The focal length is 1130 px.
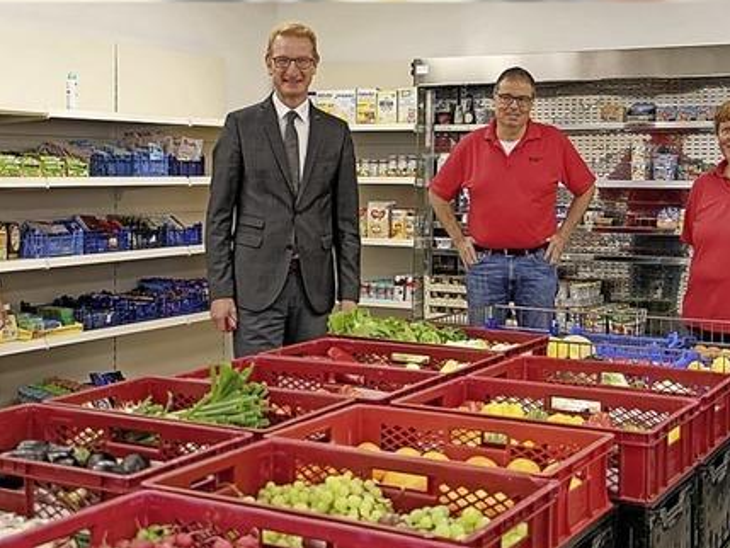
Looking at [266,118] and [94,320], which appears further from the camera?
[94,320]

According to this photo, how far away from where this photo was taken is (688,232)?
4.21m

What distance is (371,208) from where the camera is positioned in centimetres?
745

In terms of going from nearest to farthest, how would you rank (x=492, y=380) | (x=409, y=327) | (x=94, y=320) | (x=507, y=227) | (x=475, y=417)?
(x=475, y=417)
(x=492, y=380)
(x=409, y=327)
(x=507, y=227)
(x=94, y=320)

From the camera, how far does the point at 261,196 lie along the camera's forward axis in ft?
13.4

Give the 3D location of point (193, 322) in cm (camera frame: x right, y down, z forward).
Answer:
(-114, 32, 742)

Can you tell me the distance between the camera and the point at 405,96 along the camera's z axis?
7330 mm

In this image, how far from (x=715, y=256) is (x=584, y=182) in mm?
892

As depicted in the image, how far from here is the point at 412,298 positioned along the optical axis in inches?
286

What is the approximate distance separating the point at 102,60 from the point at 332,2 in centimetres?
641

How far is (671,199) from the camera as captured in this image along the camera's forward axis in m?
6.33

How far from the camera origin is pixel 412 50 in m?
7.89

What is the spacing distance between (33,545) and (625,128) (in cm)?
529

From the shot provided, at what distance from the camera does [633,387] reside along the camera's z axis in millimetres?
3042

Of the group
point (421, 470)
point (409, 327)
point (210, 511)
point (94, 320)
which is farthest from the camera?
point (94, 320)

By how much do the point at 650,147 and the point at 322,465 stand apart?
4.70m

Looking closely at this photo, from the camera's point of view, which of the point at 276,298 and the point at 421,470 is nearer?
the point at 421,470

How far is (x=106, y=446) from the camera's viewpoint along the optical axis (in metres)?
2.33

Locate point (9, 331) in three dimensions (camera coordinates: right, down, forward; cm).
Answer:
(-176, 28, 552)

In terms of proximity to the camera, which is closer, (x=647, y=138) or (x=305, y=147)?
(x=305, y=147)

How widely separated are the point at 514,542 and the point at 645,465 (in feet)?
2.11

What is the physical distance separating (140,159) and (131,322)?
93 cm

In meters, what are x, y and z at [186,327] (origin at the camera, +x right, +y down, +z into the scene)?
(-1.20, 0.36, 7.54)
